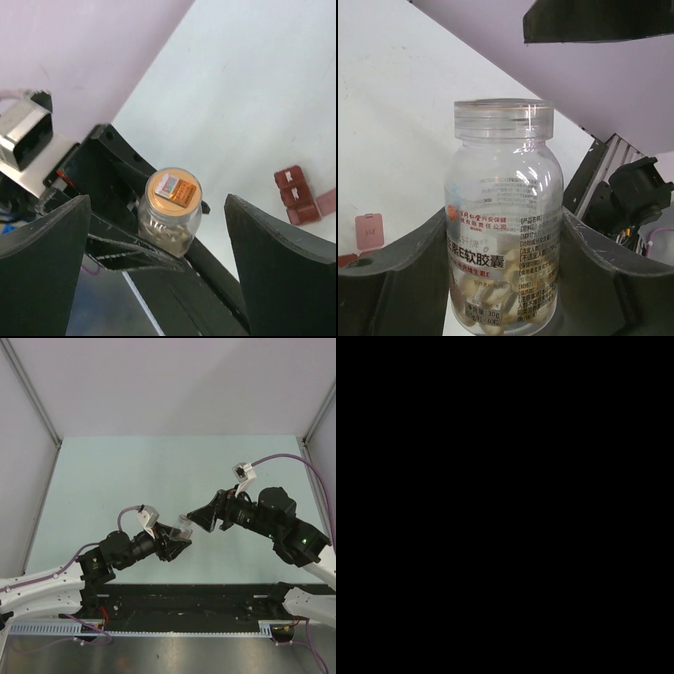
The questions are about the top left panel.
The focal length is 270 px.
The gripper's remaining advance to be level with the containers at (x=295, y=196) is 13.7 centimeters.
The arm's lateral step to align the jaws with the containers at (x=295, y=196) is 19.9 centimeters right.
